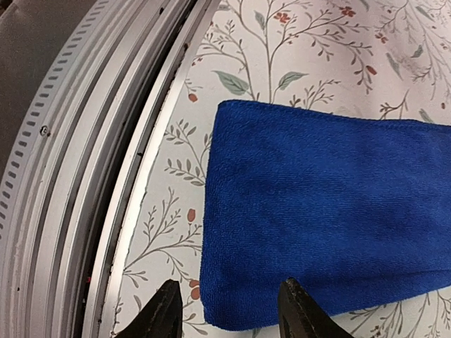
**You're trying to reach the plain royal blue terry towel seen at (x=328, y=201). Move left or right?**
right

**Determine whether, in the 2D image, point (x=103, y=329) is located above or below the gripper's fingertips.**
below

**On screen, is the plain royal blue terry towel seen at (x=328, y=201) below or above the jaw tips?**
above

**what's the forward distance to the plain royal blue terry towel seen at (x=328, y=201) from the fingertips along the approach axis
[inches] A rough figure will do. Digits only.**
2

